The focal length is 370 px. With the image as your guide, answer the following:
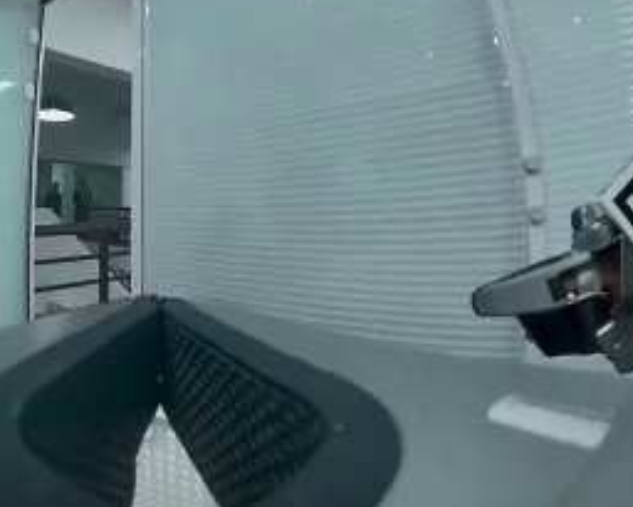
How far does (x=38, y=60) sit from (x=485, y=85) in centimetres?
211.5

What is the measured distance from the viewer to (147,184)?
3.929 feet

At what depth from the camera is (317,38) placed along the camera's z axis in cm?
92.2

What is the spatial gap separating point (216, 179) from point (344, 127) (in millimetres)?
416

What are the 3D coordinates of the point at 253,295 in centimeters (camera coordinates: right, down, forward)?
(-17.2, 12.2, 110.6)

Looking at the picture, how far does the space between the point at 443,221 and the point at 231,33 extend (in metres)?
0.797

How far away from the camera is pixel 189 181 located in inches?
44.64

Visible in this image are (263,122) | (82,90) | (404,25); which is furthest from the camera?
(82,90)

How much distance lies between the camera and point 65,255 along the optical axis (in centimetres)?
218.0

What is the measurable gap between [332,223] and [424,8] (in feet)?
1.873

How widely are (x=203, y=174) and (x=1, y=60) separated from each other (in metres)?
1.440

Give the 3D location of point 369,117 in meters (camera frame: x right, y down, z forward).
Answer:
(0.143, -0.319, 0.918)

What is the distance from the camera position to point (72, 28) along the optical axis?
180.7cm

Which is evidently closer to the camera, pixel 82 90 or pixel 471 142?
pixel 471 142

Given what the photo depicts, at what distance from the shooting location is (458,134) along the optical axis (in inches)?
33.72

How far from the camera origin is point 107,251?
8.093 ft

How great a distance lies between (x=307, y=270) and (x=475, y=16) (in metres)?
0.733

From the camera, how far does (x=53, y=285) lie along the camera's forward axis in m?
2.087

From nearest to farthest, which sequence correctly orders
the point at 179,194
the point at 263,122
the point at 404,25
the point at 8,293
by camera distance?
1. the point at 404,25
2. the point at 263,122
3. the point at 179,194
4. the point at 8,293

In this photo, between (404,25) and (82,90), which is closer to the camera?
(404,25)

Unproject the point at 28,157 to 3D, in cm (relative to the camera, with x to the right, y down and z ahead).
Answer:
(-149.5, -43.1, 154.0)

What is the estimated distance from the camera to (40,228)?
1.903m

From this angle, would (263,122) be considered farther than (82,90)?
No
